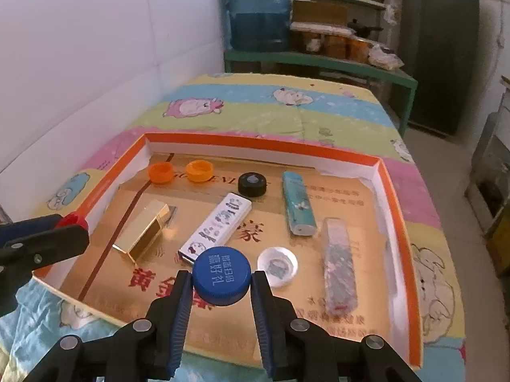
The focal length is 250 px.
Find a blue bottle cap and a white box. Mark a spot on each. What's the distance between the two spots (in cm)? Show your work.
Blue bottle cap: pixel (222, 274), depth ≈ 11.6 cm
White box: pixel (216, 227), depth ≈ 20.8 cm
Gap across the image ≈ 1.9 cm
Depth gap = 20.8 - 11.6 = 9.2 cm
Total distance = √(gap across the image² + depth gap²) = √(1.9² + 9.2²) = 9.4 cm
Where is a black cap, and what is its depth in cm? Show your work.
Pixel: (253, 184)
Edges: (237, 185), (267, 185)
Apparent span = 267 - 237 = 30 px
Physical span ≈ 3.0 cm
Distance = focal length × physical span / apparent span = 250 × 3.0 / 30 = 25.0 cm
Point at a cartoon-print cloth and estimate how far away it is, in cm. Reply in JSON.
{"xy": [268, 99], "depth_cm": 44.9}
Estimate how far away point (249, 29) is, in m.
0.802
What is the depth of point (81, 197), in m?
0.276
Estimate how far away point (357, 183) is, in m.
0.255
